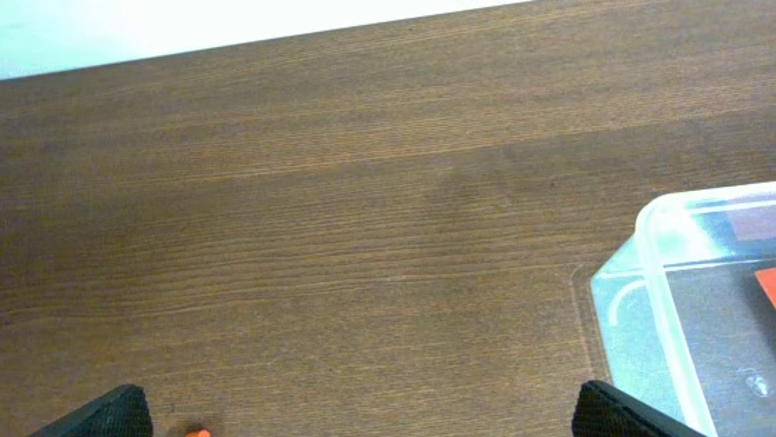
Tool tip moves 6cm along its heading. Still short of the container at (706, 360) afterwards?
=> Yes.
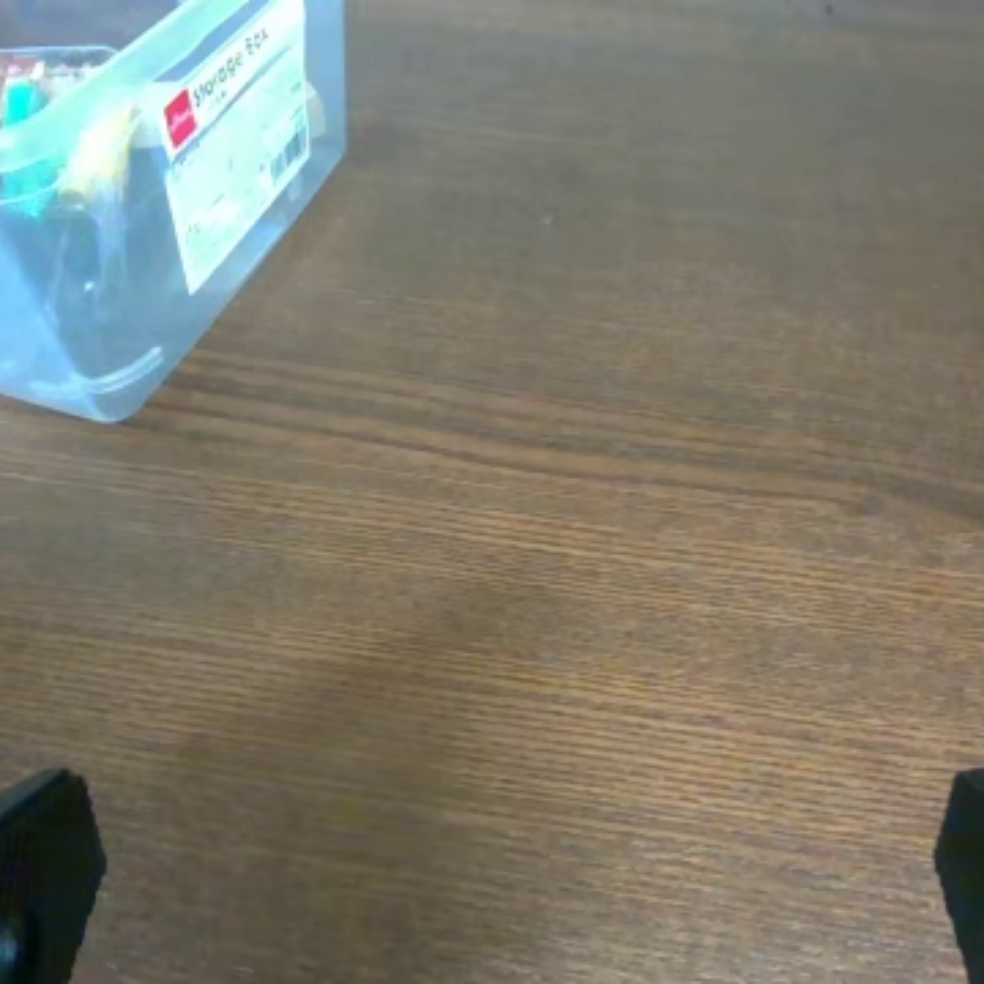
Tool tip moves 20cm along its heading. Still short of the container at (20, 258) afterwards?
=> No.
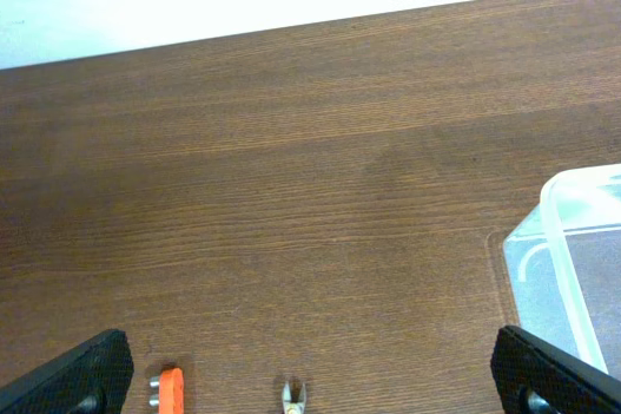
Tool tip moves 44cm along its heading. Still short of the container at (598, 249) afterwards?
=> No.
